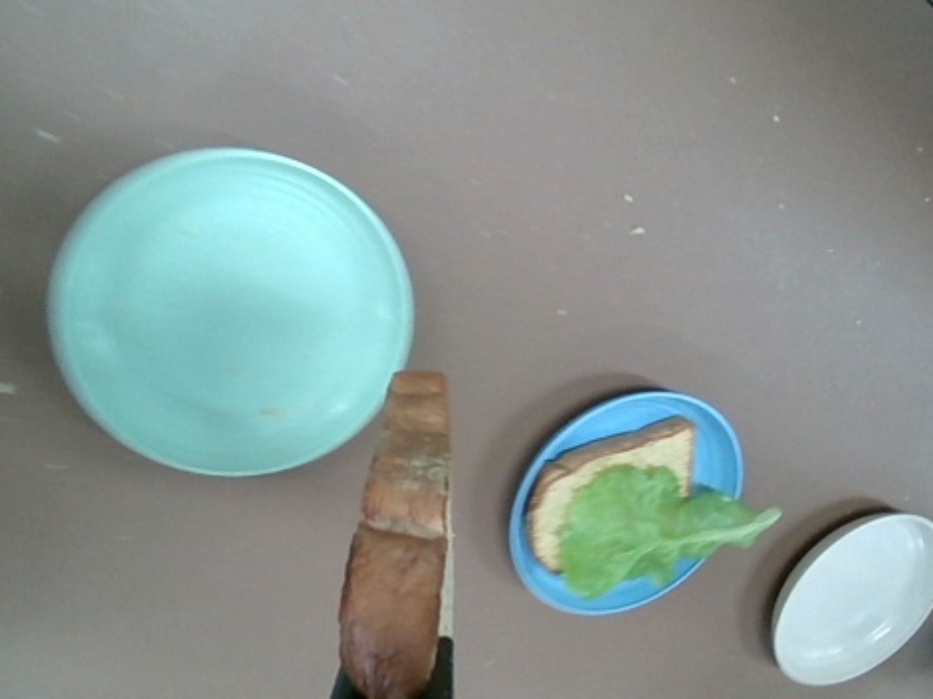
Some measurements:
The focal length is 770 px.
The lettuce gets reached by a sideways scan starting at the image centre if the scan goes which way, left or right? Right.
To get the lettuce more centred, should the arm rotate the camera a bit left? No.
